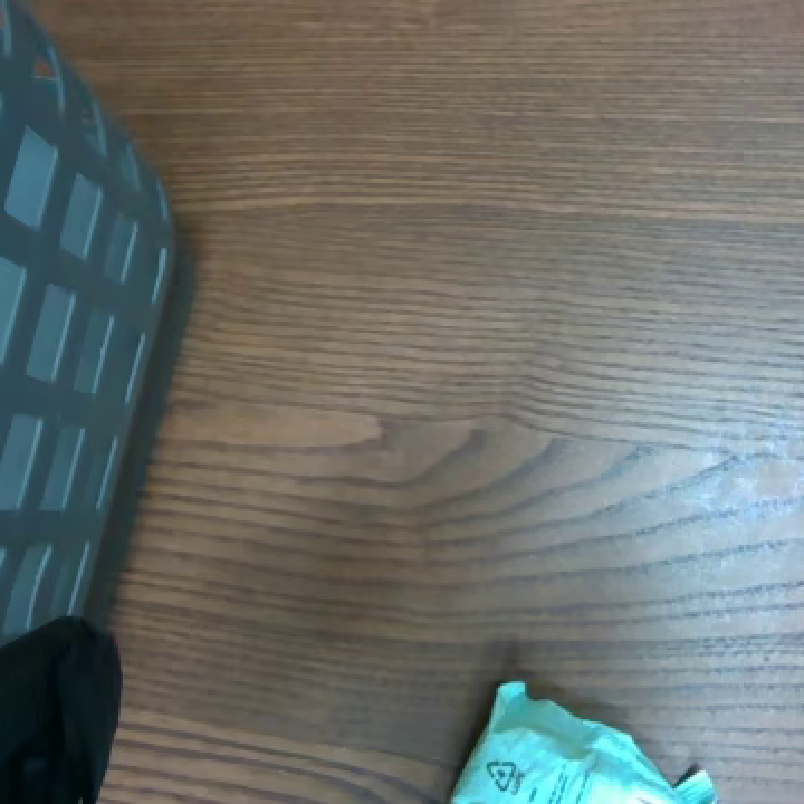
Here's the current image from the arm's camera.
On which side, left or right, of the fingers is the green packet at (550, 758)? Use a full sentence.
From the hand's current position, the green packet at (550, 758) is to the right.

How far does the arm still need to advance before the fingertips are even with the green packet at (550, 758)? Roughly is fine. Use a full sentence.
The approach-axis offset between the TCP and the green packet at (550, 758) is 0.09 metres.

